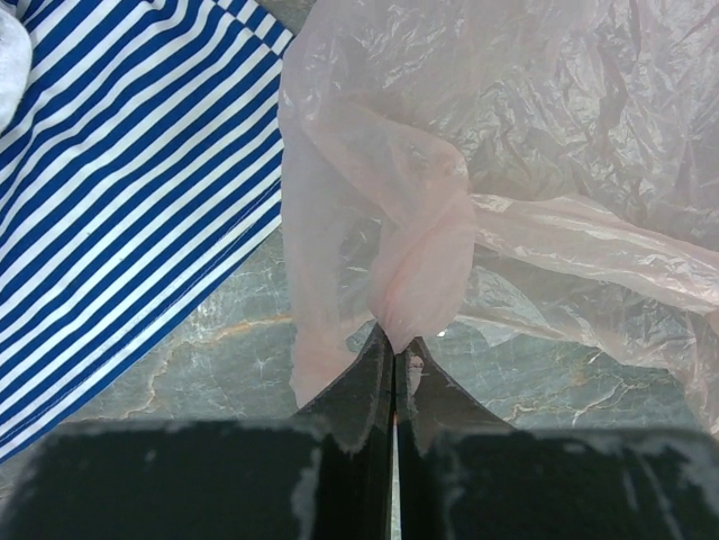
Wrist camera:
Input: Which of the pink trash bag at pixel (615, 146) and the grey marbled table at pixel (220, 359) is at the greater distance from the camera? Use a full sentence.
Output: Between the grey marbled table at pixel (220, 359) and the pink trash bag at pixel (615, 146), the one that lies farther from the camera is the grey marbled table.
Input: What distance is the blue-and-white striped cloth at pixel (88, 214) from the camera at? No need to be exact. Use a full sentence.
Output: The camera sees the blue-and-white striped cloth at pixel (88, 214) at a depth of 24 centimeters.
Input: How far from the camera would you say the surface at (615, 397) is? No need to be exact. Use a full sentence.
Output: The camera depth at the surface at (615, 397) is 33 centimeters.
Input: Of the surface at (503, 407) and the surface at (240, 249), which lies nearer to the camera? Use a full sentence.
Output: Between the surface at (503, 407) and the surface at (240, 249), the one more in the foreground is the surface at (240, 249).
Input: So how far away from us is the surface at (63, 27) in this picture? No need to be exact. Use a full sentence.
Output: Looking through the camera, the surface at (63, 27) is about 22 centimeters away.
